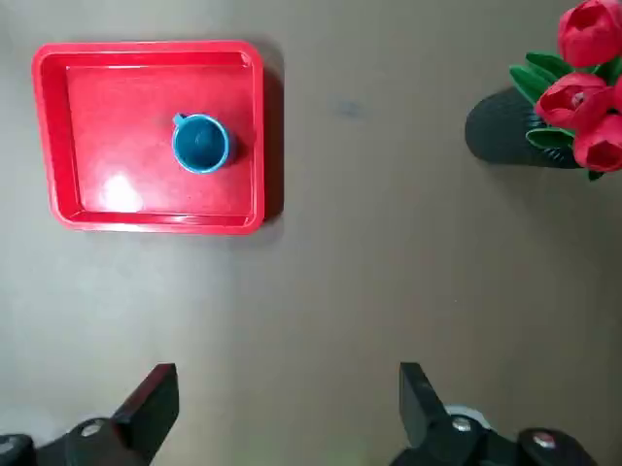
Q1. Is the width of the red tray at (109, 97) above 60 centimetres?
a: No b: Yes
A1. a

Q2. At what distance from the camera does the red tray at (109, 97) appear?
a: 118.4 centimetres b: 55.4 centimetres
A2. b

